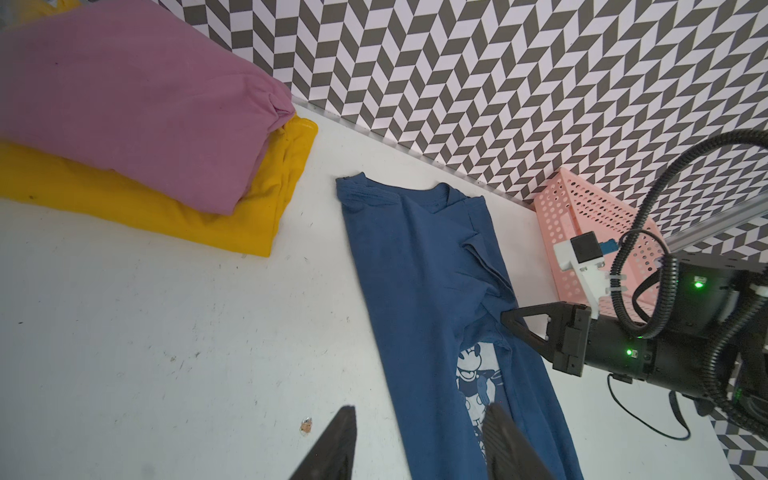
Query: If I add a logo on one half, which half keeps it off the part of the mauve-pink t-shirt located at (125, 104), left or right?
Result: right
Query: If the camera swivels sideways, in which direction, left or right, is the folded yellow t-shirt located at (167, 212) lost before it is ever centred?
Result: right
